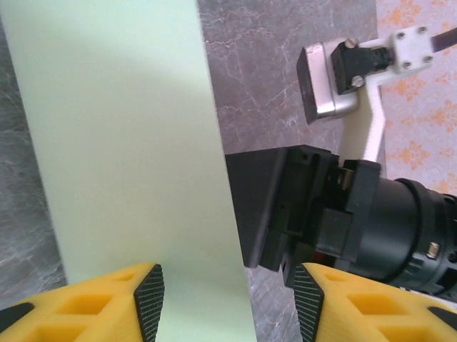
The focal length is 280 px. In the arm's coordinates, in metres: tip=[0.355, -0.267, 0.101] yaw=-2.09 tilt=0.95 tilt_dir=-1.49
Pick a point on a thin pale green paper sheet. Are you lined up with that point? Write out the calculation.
Thin pale green paper sheet: at (113, 75)
Where the gripper would land if lowered straight down: (222, 273)
Error right in the image ≈ -0.031 m
Error up in the image ≈ 0.064 m
Image right, in the arm's axes = (cos(yaw), sin(yaw)) = (cos(-2.09), sin(-2.09)) = (-0.496, -0.868)
Image up, in the arm's axes = (-sin(yaw), cos(yaw)) = (0.868, -0.496)
Move = error right × image right + error up × image up = -0.031 × (-0.496, -0.868) + 0.064 × (0.868, -0.496) = (0.071, -0.005) m
New position = tip + move = (0.355, -0.267) + (0.071, -0.005) = (0.426, -0.272) m
Length of the move = √(0.071² + (-0.005)²) = 0.071 m
Lined up (within 0.02 m)? 0.071 ≥ 0.02, so no
